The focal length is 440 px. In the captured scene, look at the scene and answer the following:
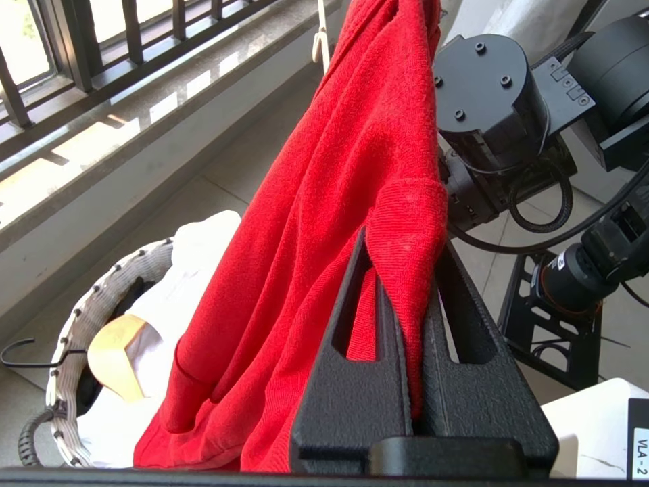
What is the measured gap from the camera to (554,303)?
63.1 cm

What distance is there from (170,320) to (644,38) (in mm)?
616

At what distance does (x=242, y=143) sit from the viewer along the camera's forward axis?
4.396ft

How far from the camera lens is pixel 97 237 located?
38.94 inches

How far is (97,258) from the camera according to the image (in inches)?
40.48

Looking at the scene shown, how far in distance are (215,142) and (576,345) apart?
101.2 centimetres

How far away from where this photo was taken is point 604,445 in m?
0.307

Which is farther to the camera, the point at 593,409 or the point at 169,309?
the point at 169,309

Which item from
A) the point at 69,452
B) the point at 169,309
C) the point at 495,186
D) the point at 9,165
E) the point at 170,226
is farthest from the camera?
the point at 170,226

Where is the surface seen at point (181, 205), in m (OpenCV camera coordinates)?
(-0.370, -0.097, 1.176)

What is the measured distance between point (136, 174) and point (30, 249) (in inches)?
10.15

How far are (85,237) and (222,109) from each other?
1.536 ft

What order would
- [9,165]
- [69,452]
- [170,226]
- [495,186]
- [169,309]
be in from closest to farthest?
1. [495,186]
2. [69,452]
3. [169,309]
4. [9,165]
5. [170,226]

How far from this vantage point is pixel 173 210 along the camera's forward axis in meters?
1.162

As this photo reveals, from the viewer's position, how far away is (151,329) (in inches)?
24.86

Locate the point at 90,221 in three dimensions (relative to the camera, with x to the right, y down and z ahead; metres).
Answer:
(-0.477, -0.044, 0.940)

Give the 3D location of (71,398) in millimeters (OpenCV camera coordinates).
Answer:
(-330, 203, 597)

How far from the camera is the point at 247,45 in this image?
1158mm

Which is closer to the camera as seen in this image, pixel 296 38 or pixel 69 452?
pixel 69 452

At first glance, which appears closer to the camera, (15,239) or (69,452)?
(69,452)

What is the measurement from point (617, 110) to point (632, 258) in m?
0.330

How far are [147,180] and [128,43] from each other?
289 mm

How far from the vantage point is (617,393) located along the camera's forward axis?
12.58 inches
